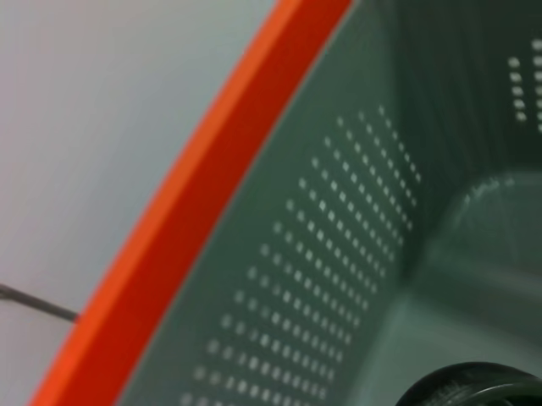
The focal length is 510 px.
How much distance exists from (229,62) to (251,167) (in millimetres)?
96

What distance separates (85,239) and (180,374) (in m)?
0.08

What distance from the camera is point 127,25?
0.21 m

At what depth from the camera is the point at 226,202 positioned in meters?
0.18

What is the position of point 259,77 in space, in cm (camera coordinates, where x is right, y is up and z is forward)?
(-0.2, 4.3, 17.1)

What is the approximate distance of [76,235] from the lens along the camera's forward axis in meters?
0.22

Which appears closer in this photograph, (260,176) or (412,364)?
(260,176)

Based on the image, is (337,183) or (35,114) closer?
(35,114)

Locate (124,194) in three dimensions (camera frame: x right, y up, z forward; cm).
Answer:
(-6.3, 0.5, 23.0)

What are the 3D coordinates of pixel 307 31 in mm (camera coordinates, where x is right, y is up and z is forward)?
(15, 61, 182)

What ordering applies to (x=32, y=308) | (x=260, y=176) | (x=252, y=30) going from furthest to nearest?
(x=252, y=30)
(x=32, y=308)
(x=260, y=176)

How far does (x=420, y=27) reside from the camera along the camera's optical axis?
0.22m

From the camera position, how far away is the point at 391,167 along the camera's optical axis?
254mm

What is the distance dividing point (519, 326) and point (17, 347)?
236mm

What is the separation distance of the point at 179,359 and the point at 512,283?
7.33 inches

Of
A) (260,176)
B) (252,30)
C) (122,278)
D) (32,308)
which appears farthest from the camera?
(252,30)

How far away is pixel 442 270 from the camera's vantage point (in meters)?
0.29

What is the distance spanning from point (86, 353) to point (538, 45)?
0.692ft

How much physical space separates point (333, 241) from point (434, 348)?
94mm

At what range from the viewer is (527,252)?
10.91 inches

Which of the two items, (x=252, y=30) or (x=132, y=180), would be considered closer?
(x=132, y=180)

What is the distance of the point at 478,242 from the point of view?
0.956 ft

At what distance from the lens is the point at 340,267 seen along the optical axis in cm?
24.9
